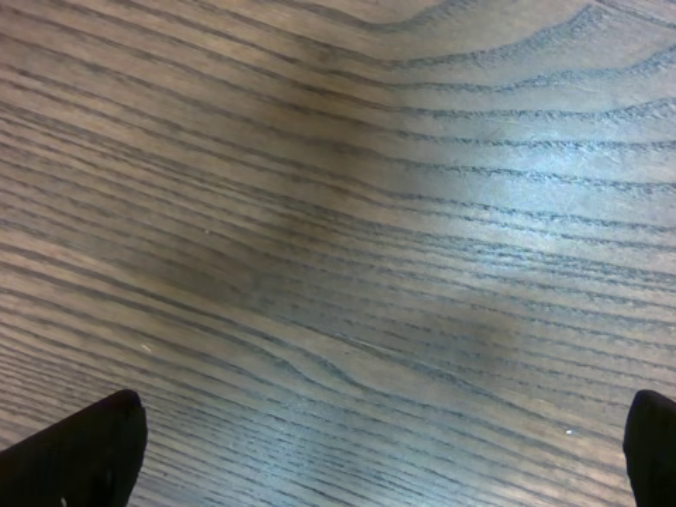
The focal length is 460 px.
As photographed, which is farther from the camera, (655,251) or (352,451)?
(352,451)

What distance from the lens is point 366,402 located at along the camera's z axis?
0.156m

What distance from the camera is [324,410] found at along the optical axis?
6.25 inches

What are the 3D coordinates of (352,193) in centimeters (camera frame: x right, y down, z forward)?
(0.5, -1.9, 14.7)

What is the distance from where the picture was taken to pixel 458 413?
152 mm

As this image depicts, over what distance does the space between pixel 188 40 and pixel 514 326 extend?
139 mm

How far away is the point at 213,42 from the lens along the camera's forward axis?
147 mm

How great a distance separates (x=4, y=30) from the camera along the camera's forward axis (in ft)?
0.511

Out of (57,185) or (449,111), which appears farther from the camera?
(57,185)

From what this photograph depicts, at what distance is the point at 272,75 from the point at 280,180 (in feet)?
0.108

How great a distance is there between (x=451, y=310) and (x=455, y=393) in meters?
0.029

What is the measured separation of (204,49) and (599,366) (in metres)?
0.163

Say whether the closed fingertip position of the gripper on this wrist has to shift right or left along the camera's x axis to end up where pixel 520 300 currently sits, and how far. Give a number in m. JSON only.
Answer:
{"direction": "right", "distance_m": 0.052}

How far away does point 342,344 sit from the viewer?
154 millimetres

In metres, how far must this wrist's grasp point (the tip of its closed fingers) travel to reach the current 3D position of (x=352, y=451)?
0.074

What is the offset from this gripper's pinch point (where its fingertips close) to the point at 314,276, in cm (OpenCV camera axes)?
(-1.5, -2.6, 5.8)

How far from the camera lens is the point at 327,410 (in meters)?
0.159

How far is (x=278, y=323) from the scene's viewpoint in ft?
0.514

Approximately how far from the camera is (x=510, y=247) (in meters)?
0.142

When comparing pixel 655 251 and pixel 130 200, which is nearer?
pixel 655 251

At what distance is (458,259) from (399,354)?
0.122ft

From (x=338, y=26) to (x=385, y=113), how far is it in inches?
1.18

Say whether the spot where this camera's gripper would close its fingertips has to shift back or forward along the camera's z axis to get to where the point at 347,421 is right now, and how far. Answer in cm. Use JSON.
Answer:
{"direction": "forward", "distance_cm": 6.3}

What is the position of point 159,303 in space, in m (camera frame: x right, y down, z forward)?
(-0.060, 0.017, 0.162)

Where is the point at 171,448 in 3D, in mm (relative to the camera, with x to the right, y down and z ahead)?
(-60, 70, 169)
